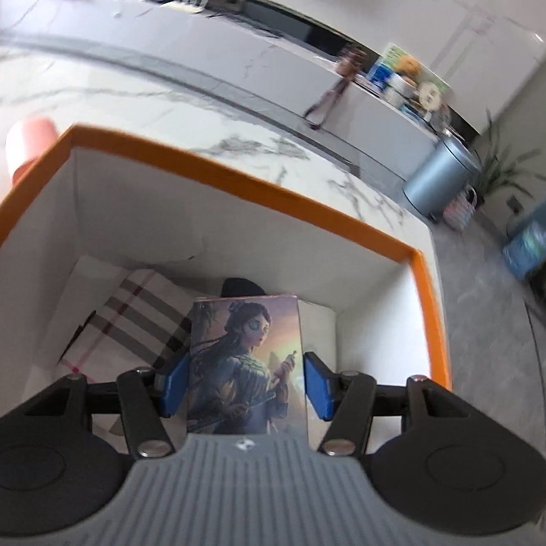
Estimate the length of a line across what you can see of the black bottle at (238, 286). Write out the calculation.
Real size ≈ 2.7 cm
Opposite edges: (222, 287), (259, 286)
Size in pixels = √((259 − 222)² + (287 − 286)²) = 37 px
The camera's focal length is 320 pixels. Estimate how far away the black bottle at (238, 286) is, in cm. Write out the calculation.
Depth = focal length × real size / size in pixels = 320 × 2.7 / 37 = 23.4 cm
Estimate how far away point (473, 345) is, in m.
1.036
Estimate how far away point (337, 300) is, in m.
0.227
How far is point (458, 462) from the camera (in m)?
0.046
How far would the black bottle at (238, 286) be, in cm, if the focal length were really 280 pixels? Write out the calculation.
Depth = focal length × real size / size in pixels = 280 × 2.7 / 37 = 20.4 cm
